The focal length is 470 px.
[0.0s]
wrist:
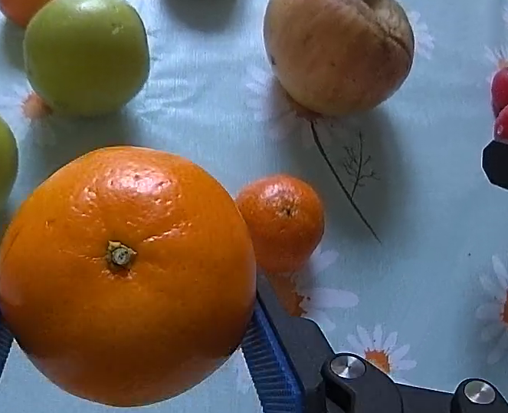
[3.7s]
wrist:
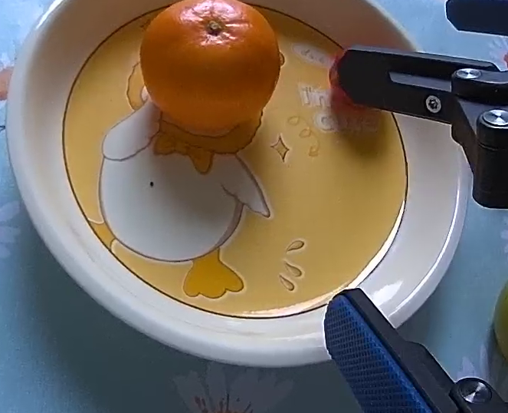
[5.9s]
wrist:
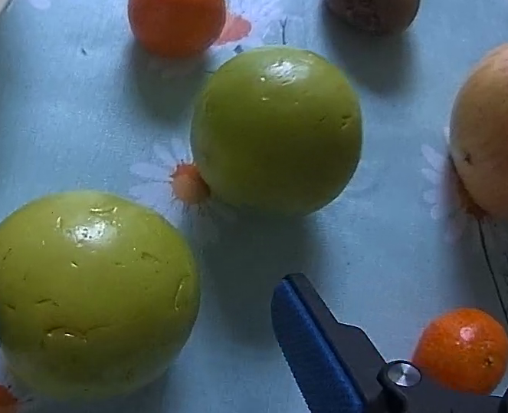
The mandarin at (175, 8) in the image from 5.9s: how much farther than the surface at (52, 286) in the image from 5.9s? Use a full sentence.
The mandarin at (175, 8) in the image from 5.9s is more remote from the camera than the surface at (52, 286) in the image from 5.9s by 6.3 centimetres.
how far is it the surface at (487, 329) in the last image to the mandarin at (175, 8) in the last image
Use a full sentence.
The mandarin at (175, 8) in the last image lies at a distance from the surface at (487, 329) in the last image of about 15.5 centimetres.
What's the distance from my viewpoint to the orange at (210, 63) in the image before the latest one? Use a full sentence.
Along the camera's viewing axis, the orange at (210, 63) in the image before the latest one is 16.9 centimetres out.
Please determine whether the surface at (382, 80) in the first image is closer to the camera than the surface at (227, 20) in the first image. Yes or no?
Yes
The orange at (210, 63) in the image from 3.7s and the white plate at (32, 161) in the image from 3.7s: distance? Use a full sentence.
A string stretched from the orange at (210, 63) in the image from 3.7s to the white plate at (32, 161) in the image from 3.7s would measure 7.4 centimetres.
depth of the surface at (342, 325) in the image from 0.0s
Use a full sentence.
The distance from the camera to the surface at (342, 325) in the image from 0.0s is 18.7 centimetres.
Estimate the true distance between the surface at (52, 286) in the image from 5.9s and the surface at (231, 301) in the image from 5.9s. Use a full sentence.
Measured point to point, the surface at (52, 286) in the image from 5.9s and the surface at (231, 301) in the image from 5.9s are 7.2 centimetres apart.
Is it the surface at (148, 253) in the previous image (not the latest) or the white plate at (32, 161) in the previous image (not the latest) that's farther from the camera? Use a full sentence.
Comparing how far the surface at (148, 253) in the previous image (not the latest) and the white plate at (32, 161) in the previous image (not the latest) are from the camera, the farther is the surface at (148, 253) in the previous image (not the latest).
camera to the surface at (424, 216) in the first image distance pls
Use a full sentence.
The camera is separated from the surface at (424, 216) in the first image by 22.1 centimetres.
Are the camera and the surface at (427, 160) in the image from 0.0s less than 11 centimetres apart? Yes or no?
No
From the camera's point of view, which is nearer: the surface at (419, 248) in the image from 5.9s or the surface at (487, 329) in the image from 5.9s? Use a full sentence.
From the camera's viewpoint, the closer of the surface at (419, 248) in the image from 5.9s and the surface at (487, 329) in the image from 5.9s is the surface at (487, 329) in the image from 5.9s.
